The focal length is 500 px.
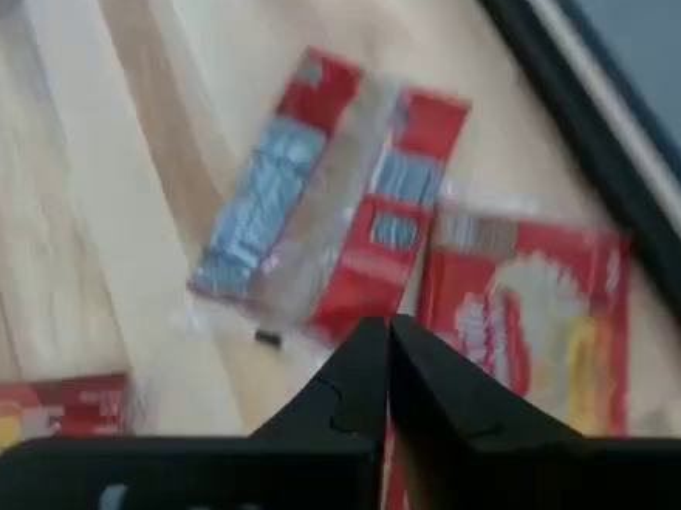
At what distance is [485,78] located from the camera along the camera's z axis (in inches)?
12.30

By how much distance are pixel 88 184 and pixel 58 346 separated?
92 millimetres

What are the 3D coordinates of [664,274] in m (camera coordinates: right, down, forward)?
(0.173, 0.010, 0.268)

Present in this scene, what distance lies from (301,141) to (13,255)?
17.2cm

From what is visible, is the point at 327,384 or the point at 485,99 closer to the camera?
the point at 327,384

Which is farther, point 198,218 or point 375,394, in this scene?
point 198,218

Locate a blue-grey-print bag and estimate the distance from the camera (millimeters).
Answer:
(327, 203), 285 millimeters

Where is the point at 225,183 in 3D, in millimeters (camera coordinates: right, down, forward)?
(-66, -41, 288)

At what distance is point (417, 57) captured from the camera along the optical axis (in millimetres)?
315

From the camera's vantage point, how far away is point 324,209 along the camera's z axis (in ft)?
0.93

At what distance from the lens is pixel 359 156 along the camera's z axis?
294 millimetres

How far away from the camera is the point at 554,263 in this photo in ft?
0.87

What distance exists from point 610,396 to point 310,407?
0.753ft

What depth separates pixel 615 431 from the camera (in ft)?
0.78

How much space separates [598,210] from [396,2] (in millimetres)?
184

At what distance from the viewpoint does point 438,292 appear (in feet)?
0.83

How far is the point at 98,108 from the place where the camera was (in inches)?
11.79

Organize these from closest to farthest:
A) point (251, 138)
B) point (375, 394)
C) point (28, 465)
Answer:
1. point (28, 465)
2. point (375, 394)
3. point (251, 138)
